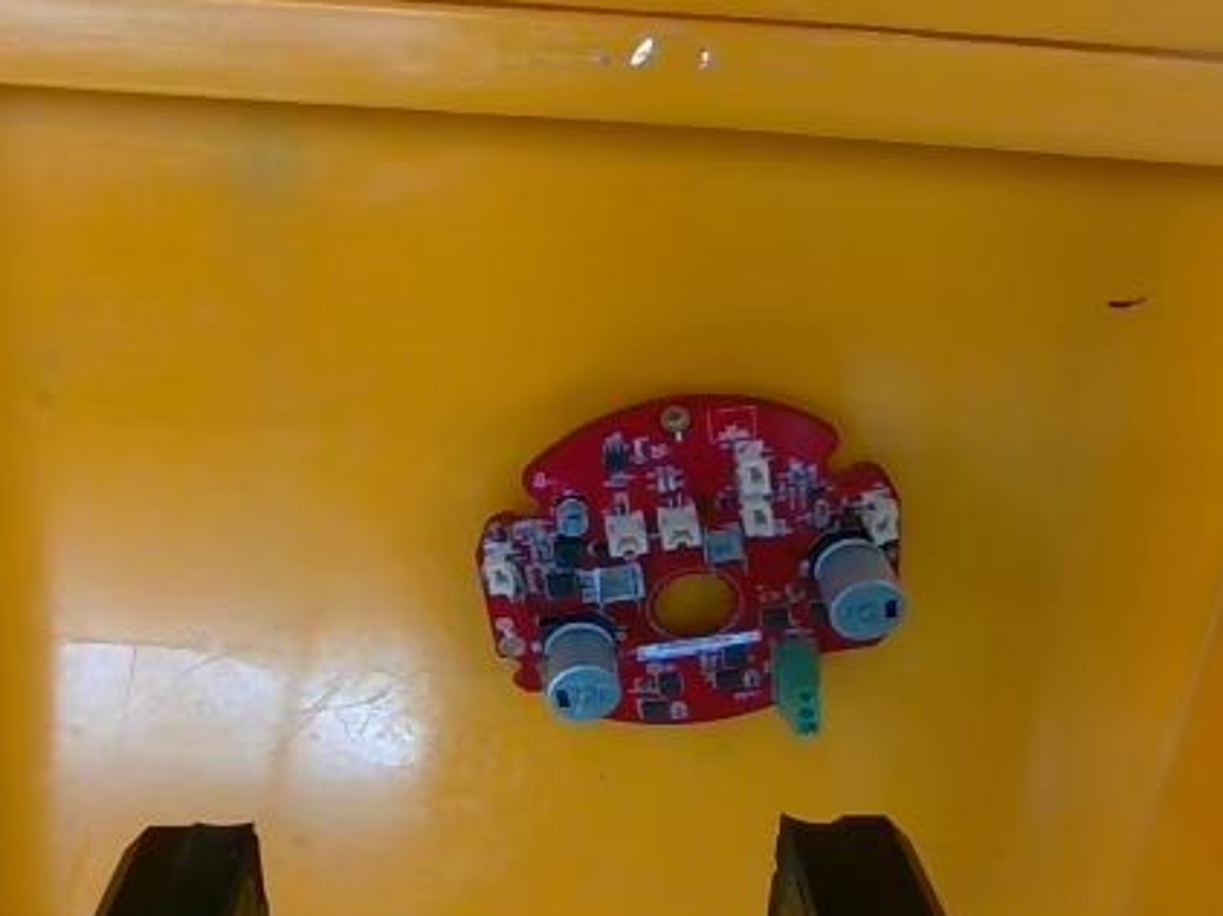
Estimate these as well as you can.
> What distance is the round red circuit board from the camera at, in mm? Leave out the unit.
249
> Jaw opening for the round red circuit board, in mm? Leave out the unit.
89
